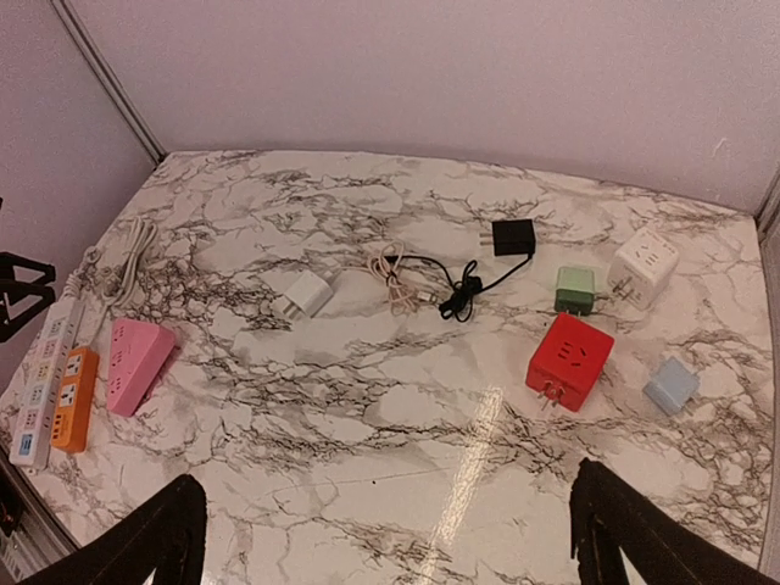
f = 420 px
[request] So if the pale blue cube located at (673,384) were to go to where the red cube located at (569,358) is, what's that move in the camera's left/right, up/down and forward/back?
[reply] 11.2 cm to the left, then 2.9 cm up, then 1.1 cm forward.
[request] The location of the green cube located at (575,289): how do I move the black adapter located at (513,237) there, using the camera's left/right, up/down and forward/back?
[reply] 5.0 cm to the right, then 5.9 cm down, then 5.8 cm back.
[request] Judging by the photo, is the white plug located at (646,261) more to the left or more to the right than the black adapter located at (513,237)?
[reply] Right.
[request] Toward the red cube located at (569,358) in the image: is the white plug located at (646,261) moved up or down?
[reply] Down.
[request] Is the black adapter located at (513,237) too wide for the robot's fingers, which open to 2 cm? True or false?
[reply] True.
